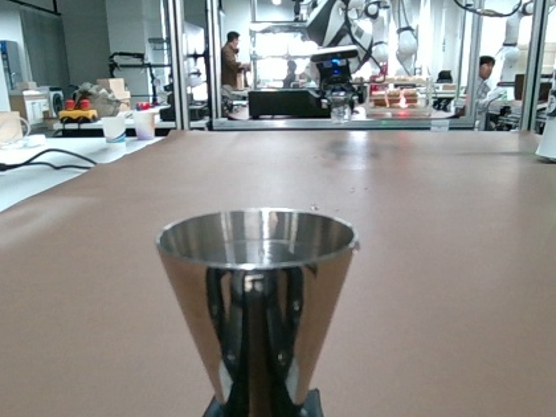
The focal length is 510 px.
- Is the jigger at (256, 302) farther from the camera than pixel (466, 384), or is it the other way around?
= pixel (466, 384)
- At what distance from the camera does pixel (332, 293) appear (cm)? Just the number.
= 11.2
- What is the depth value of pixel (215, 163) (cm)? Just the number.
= 112.3
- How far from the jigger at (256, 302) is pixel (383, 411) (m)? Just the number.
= 0.199
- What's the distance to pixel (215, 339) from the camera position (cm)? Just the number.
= 11.0
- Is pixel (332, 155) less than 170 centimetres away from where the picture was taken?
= Yep.
